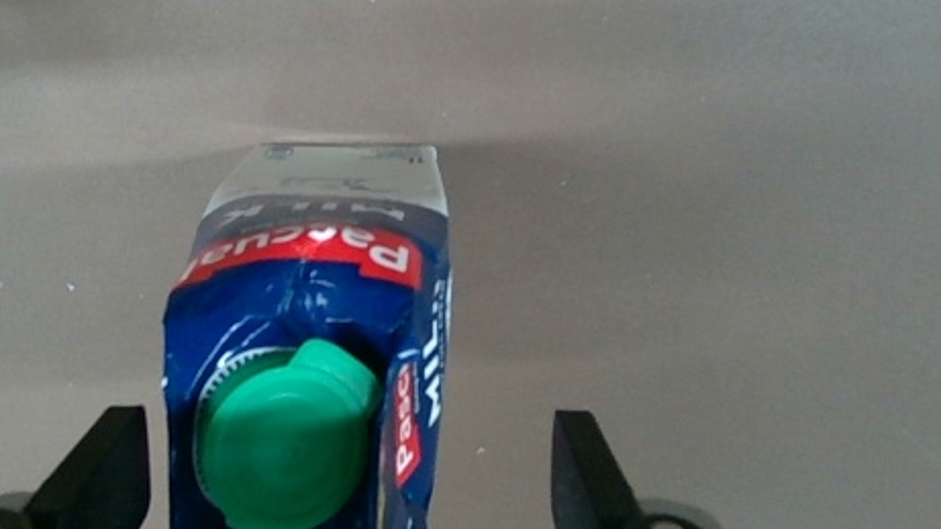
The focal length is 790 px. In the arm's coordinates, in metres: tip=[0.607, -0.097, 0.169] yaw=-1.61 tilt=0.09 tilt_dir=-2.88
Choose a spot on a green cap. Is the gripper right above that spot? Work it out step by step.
Green cap: pixel (284, 431)
Where the gripper would land: (348, 465)
Offset right in the image ≈ -0.010 m
Offset up in the image ≈ 0.020 m
Image right, in the arm's axes = (cos(yaw), sin(yaw)) = (cos(-1.61), sin(-1.61)) = (-0.039, -0.999)
Image up, in the arm's axes = (-sin(yaw), cos(yaw)) = (0.999, -0.039)
Move = offset right × image right + offset up × image up = -0.010 × (-0.039, -0.999) + 0.020 × (0.999, -0.039) = (0.020, 0.009) m
New position = tip + move = (0.607, -0.097) + (0.020, 0.009) = (0.627, -0.088) m
Length of the move = √(0.020² + 0.009²) = 0.022 m
Lined up (within 0.02 m)? 0.022 ≥ 0.02, so no
